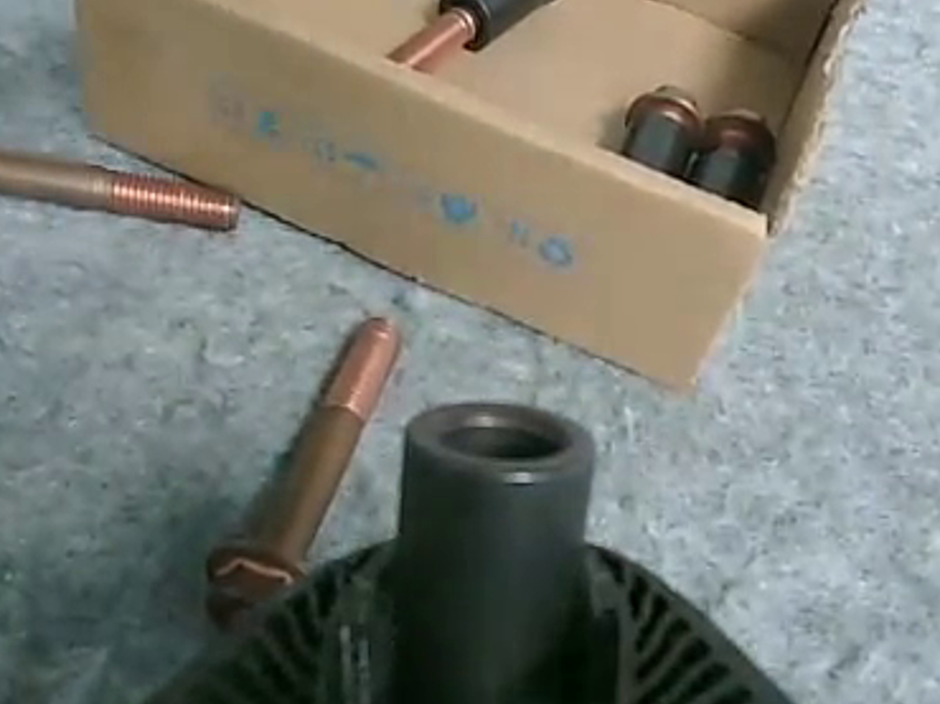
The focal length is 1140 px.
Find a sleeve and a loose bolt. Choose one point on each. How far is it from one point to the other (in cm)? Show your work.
Sleeve: at (494, 509), depth ≈ 11.2 cm
Loose bolt: at (301, 468), depth ≈ 21.2 cm
Gap across the image ≈ 4.0 cm
Depth gap = 21.2 - 11.2 = 10.0 cm
Distance = √(gap across the image² + depth gap²) = √(4.0² + 10.0²) = 10.8 cm
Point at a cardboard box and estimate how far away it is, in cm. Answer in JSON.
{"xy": [463, 217], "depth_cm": 24.0}
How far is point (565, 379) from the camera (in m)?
0.250
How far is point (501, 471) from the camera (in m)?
0.112
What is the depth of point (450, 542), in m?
0.114
